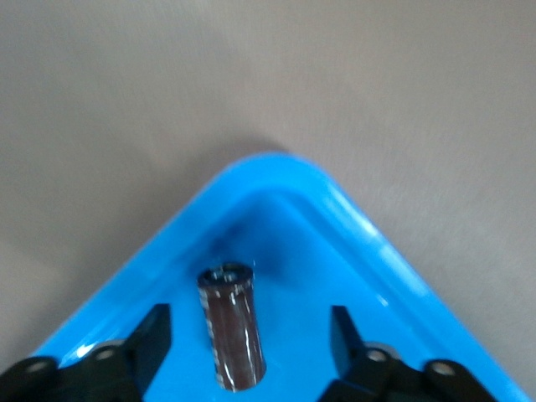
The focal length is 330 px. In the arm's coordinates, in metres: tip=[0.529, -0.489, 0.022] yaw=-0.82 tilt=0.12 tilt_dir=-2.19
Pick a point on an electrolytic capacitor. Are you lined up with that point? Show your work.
Electrolytic capacitor: at (230, 327)
Where the gripper would land: (250, 327)
Offset right in the image ≈ -0.009 m
Offset up in the image ≈ 0.003 m
Image right, in the arm's axes = (cos(yaw), sin(yaw)) = (cos(-0.82), sin(-0.82)) = (0.682, -0.731)
Image up, in the arm's axes = (-sin(yaw), cos(yaw)) = (0.731, 0.682)
Move = offset right × image right + offset up × image up = -0.009 × (0.682, -0.731) + 0.003 × (0.731, 0.682) = (-0.004, 0.009) m
Target = tip + move = (0.529, -0.489) + (-0.004, 0.009) = (0.525, -0.480) m
Distance to move = √((-0.004)² + 0.009²) = 0.010 m
Lined up (within 0.02 m)? 0.010 < 0.02, so yes
